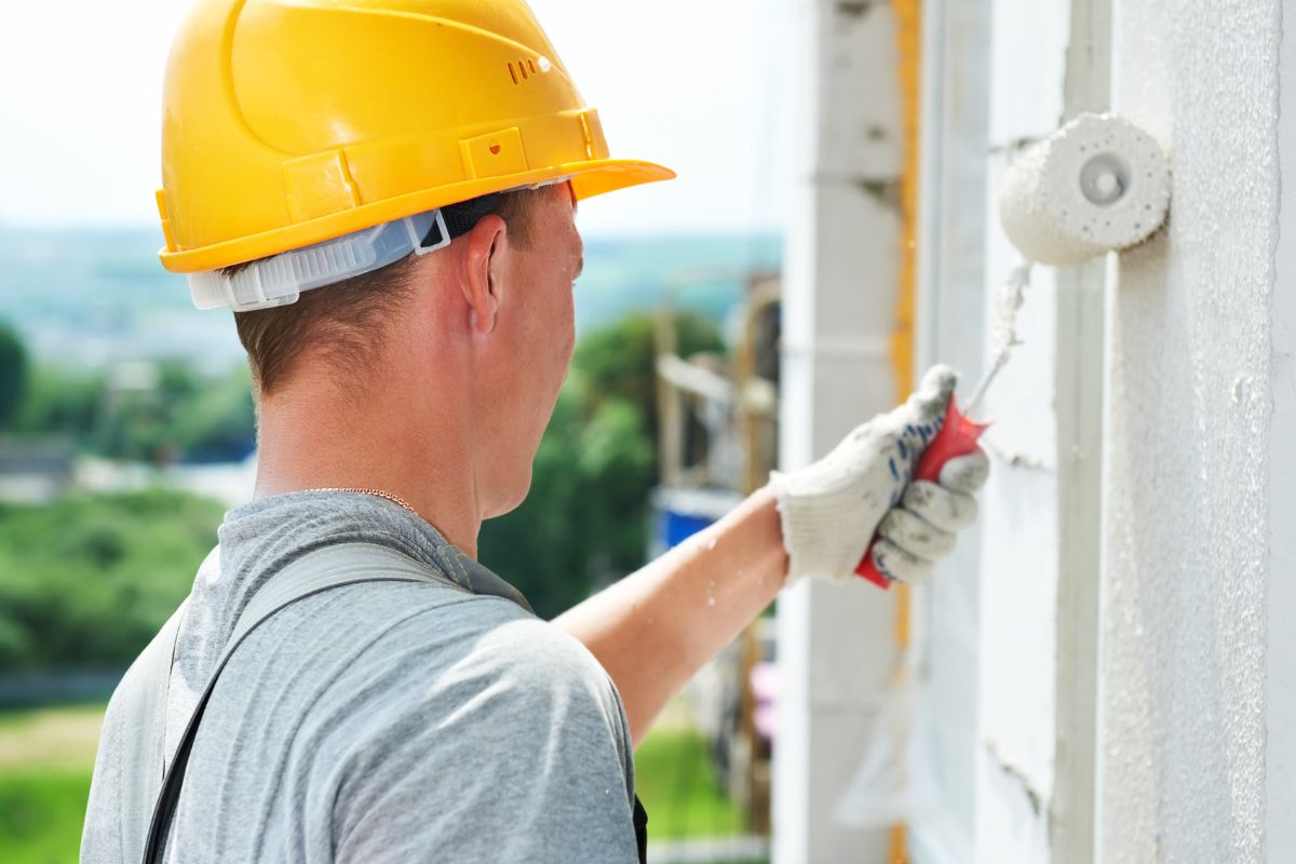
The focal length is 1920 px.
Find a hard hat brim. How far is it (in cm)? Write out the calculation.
Pixel: (407, 206)
Opposite edges: (162, 260), (672, 171)
Apparent span = sqrt((672 - 162)**2 + (260 - 171)**2) = 518 px
Physical span ~ 27.6 cm
Distance = focal length * physical span / apparent span = 1920 * 27.6 / 518 = 102.3 cm
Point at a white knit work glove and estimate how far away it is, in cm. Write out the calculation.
Pixel: (881, 495)
Opposite edges: (788, 567), (957, 381)
Apparent span = sqrt((957 - 788)**2 + (567 - 381)**2) = 251 px
Physical span ~ 17.5 cm
Distance = focal length * physical span / apparent span = 1920 * 17.5 / 251 = 133.9 cm
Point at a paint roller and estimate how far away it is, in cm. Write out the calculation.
Pixel: (1057, 231)
Opposite edges: (863, 577), (1128, 122)
Apparent span = sqrt((1128 - 863)**2 + (577 - 122)**2) = 527 px
Physical span ~ 29.6 cm
Distance = focal length * physical span / apparent span = 1920 * 29.6 / 527 = 107.8 cm
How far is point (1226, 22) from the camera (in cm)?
98.0
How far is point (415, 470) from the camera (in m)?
1.02
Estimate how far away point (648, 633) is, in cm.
130.2
